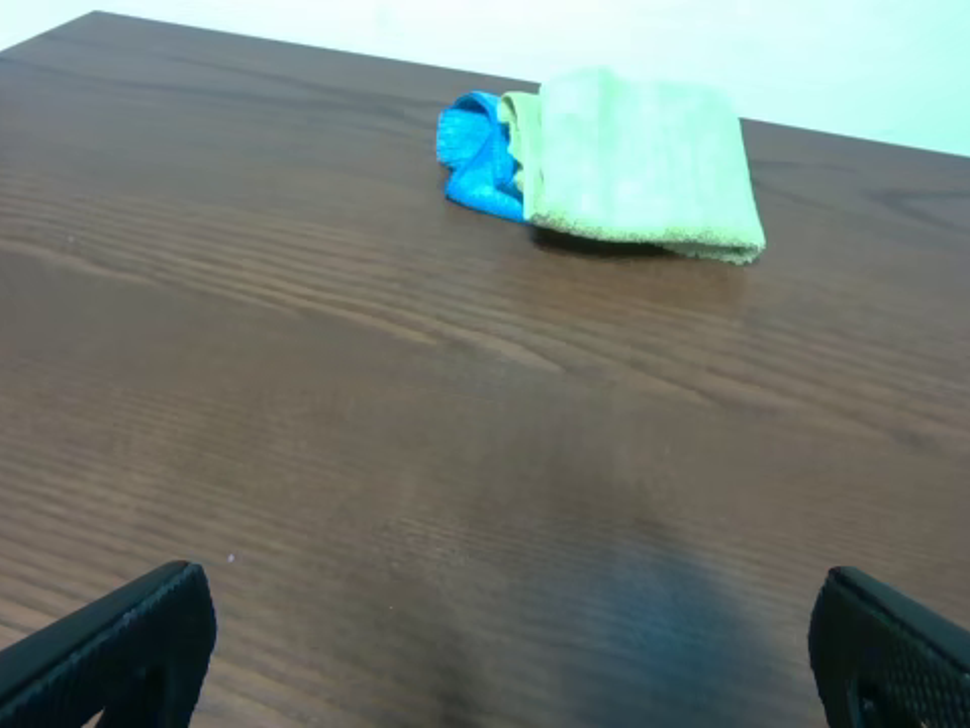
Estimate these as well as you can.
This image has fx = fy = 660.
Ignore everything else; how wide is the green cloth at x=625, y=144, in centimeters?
14.4 cm.
